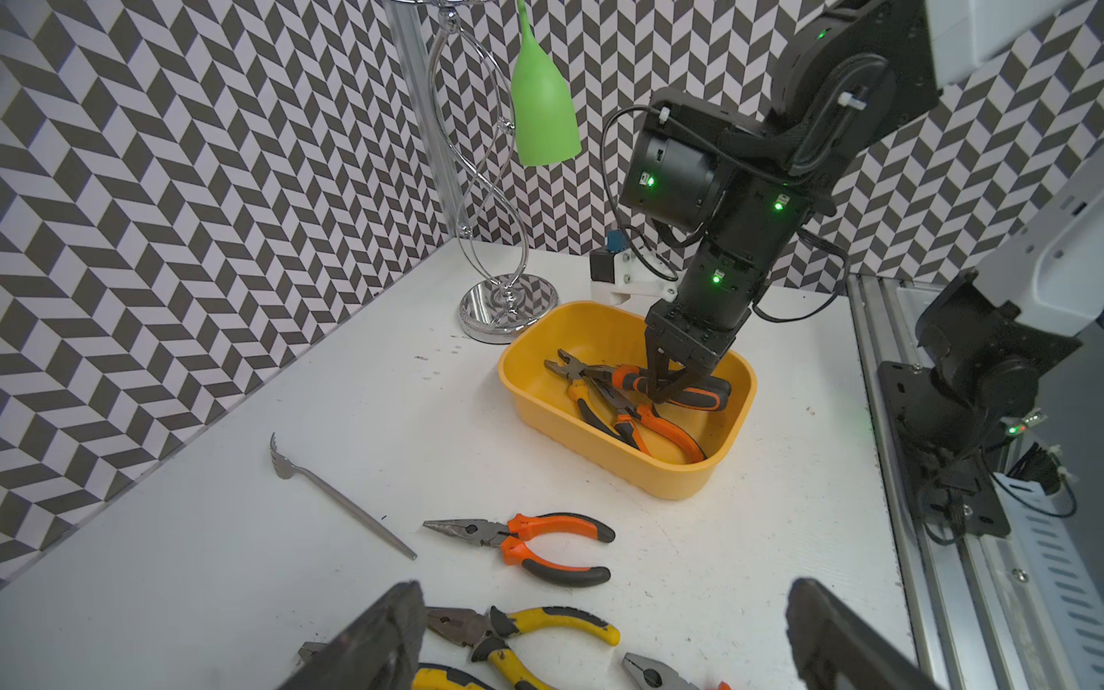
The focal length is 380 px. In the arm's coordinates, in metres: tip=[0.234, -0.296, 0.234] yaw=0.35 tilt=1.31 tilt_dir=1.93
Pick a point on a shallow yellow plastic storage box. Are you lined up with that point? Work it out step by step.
Shallow yellow plastic storage box: pixel (654, 478)
Going straight down, the gripper lands: below the picture
Error right in the picture ≈ 0.049 m
Error up in the picture ≈ 0.154 m
Picture right, in the arm's axes = (cos(yaw), sin(yaw)) = (cos(0.35), sin(0.35)) = (0.939, 0.343)
Picture up, in the arm's axes = (-sin(yaw), cos(yaw)) = (-0.343, 0.939)
Move = error right * picture right + error up * picture up = 0.049 * (0.939, 0.343) + 0.154 * (-0.343, 0.939) = (-0.007, 0.161) m
Target = tip + move = (0.234, -0.296) + (-0.007, 0.161) = (0.227, -0.135) m
Length of the move = sqrt((-0.007)^2 + 0.161^2) = 0.161 m
Lined up (within 0.02 m)? 0.161 >= 0.02, so no
